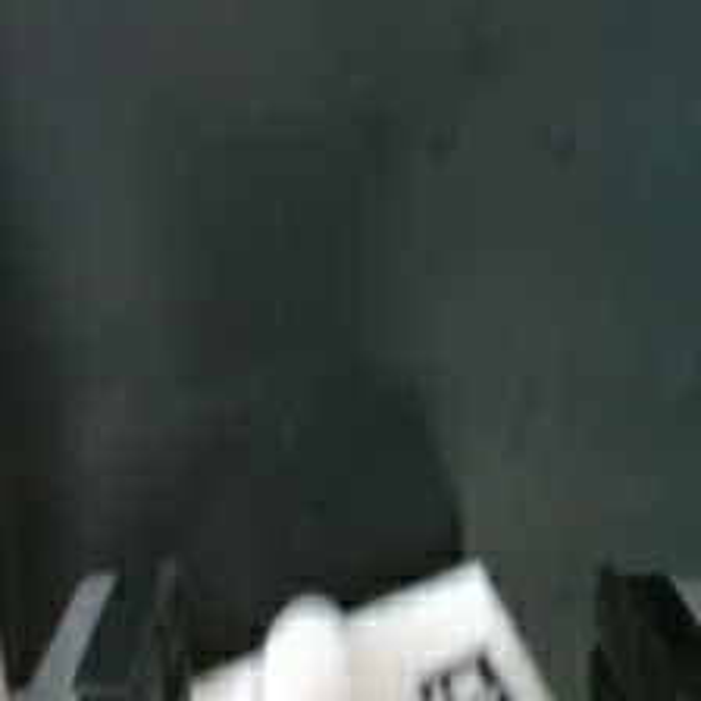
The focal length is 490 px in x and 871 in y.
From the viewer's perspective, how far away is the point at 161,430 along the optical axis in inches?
4.08

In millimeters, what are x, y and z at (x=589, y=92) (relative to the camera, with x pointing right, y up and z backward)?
(60, 36, -126)

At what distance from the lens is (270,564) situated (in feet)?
0.39

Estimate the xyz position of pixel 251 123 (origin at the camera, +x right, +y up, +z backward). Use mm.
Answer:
(-21, 25, -98)

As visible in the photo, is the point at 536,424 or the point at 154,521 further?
the point at 536,424

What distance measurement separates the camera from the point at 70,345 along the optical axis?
0.09m

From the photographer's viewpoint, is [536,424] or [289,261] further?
[536,424]

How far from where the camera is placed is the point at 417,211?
115 millimetres

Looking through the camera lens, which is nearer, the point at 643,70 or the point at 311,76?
the point at 311,76

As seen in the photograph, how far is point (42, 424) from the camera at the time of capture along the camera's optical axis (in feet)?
0.31

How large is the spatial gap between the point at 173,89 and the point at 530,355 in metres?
0.10

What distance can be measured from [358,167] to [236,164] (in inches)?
1.03

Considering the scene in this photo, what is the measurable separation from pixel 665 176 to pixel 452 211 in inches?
2.75

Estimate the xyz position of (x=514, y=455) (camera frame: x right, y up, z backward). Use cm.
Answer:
(4.6, -1.8, -14.2)

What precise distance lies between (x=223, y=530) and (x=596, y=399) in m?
0.11

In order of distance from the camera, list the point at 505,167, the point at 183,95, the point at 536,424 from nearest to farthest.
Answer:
1. the point at 183,95
2. the point at 505,167
3. the point at 536,424

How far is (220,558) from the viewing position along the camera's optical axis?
114mm

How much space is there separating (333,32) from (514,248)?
0.06 m

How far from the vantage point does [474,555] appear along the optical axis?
0.14 meters

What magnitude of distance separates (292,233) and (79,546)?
5.7 cm

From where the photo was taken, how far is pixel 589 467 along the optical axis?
0.506 ft

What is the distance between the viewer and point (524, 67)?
11.8 centimetres

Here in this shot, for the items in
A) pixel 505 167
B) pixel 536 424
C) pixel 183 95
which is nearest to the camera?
pixel 183 95
